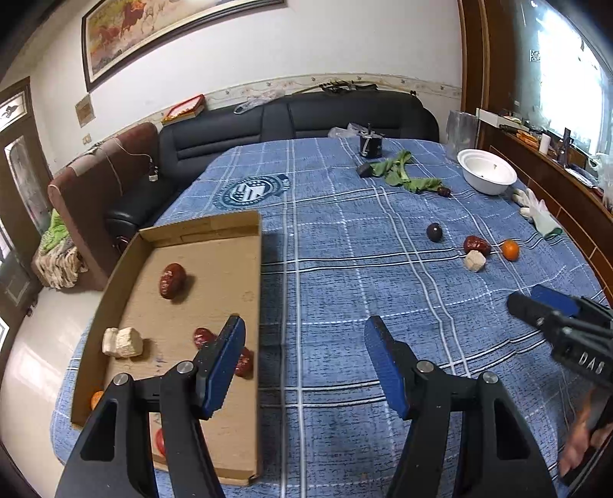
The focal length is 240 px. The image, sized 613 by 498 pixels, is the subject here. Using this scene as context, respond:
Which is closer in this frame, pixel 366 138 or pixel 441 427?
pixel 441 427

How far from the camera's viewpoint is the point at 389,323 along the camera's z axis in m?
0.216

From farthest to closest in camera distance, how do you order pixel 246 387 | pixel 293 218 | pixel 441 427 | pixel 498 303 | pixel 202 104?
1. pixel 202 104
2. pixel 293 218
3. pixel 498 303
4. pixel 246 387
5. pixel 441 427

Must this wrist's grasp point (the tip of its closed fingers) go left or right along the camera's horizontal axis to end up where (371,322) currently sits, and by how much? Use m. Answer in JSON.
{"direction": "right", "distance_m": 0.032}

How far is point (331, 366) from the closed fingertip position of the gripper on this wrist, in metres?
0.088

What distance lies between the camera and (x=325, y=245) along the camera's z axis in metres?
0.308

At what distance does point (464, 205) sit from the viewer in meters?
0.359

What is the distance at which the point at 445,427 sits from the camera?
0.045 m

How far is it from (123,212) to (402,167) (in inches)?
54.60

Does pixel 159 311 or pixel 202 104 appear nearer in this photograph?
pixel 159 311

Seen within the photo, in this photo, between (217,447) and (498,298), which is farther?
(498,298)

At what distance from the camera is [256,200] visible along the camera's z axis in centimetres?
41.1

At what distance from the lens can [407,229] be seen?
31.5cm

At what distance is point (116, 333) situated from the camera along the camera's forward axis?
7.49 inches

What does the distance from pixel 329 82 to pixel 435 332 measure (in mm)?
1566

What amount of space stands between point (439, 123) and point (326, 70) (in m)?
0.864

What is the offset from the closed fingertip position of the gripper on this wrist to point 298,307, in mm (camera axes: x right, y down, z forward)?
(-7, 16, 111)

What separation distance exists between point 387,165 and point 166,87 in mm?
1796

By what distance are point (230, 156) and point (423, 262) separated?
0.576m

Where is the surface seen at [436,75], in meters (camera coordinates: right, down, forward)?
(0.890, -1.241, 1.045)

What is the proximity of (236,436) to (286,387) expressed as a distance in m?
0.062

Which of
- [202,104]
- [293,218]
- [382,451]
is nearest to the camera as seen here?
[382,451]

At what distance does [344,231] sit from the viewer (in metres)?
0.323

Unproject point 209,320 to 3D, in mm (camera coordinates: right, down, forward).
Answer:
(-102, 66, 229)

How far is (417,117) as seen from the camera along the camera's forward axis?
42.75 inches

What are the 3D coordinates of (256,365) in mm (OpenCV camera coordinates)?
(-37, 81, 161)

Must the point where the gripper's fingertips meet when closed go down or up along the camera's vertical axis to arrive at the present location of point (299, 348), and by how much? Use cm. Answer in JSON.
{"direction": "down", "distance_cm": 4.8}
